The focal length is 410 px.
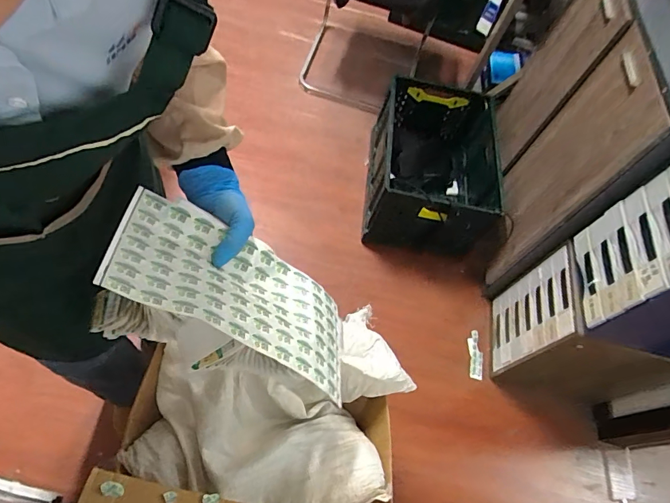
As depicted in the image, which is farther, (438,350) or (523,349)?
(438,350)

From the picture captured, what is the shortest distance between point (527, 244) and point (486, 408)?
0.52m

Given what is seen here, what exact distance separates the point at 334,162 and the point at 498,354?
94.6 cm

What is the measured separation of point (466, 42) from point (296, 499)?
6.391ft

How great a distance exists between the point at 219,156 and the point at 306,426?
23.78 inches

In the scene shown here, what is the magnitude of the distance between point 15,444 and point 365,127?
63.52 inches

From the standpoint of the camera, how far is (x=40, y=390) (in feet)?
3.36

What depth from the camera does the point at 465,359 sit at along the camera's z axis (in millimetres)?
1410

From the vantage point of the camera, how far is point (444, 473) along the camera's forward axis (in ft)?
3.85

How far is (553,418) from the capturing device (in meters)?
1.37

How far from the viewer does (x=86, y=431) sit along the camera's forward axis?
1022 millimetres

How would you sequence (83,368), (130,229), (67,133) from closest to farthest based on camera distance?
(67,133) → (130,229) → (83,368)

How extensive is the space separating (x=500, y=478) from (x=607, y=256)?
2.181 feet

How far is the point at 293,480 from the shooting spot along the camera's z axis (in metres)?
0.77

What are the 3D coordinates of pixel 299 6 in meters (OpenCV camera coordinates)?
(-0.188, -1.202, 2.144)

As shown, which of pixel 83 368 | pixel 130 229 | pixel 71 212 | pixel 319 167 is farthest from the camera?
pixel 319 167

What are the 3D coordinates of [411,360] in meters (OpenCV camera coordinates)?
(0.250, 0.364, 1.392)

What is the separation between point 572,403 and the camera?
131.2cm

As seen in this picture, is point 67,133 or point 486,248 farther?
point 486,248

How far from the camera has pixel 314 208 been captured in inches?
65.94

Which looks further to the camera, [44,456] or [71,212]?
[44,456]

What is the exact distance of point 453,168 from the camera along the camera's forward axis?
1.76m

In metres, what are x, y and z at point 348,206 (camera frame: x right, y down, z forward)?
(0.045, -0.170, 1.631)
